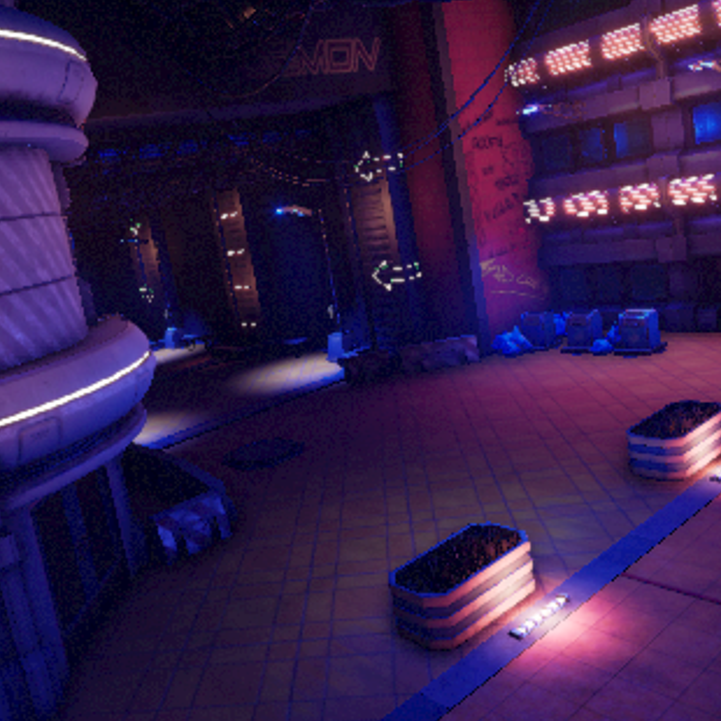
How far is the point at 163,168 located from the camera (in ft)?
77.5

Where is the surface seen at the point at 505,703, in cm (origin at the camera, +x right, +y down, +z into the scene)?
(159, 398, 928)

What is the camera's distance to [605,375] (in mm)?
21780

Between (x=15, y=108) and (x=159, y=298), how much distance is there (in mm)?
31207

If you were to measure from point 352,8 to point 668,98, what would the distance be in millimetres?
9975

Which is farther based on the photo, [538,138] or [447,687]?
[538,138]

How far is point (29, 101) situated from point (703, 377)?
1731 centimetres

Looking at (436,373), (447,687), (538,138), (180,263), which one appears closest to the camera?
(447,687)

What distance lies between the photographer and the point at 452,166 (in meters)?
24.5

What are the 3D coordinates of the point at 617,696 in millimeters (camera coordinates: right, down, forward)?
(2799, 3792, 9240)

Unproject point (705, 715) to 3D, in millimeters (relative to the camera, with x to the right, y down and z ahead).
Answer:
(3561, 3758, 8846)

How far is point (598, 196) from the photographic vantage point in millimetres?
25274

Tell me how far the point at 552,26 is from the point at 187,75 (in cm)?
1334

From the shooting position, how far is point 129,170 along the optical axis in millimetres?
22340

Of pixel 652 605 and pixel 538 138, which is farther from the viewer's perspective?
pixel 538 138

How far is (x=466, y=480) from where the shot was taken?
1592 centimetres

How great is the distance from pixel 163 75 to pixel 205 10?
2142mm

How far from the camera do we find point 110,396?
1001 centimetres

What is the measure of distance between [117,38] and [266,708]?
16.4 metres

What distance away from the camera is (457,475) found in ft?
53.2

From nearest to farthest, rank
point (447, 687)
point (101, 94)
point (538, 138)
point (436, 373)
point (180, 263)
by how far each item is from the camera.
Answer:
point (447, 687)
point (101, 94)
point (436, 373)
point (538, 138)
point (180, 263)

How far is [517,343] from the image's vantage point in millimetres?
25365

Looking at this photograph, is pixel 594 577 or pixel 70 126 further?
pixel 594 577
